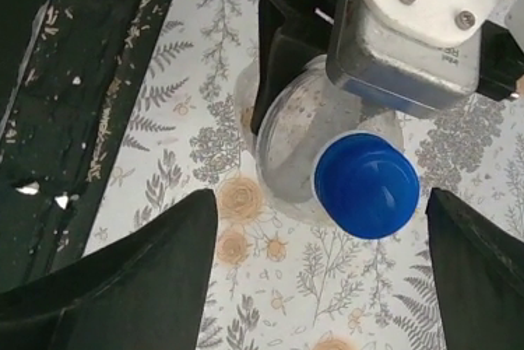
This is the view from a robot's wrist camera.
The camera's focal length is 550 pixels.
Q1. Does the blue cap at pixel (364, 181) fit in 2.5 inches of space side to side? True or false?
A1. True.

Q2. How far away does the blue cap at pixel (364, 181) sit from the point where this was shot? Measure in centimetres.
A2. 16.5 centimetres.

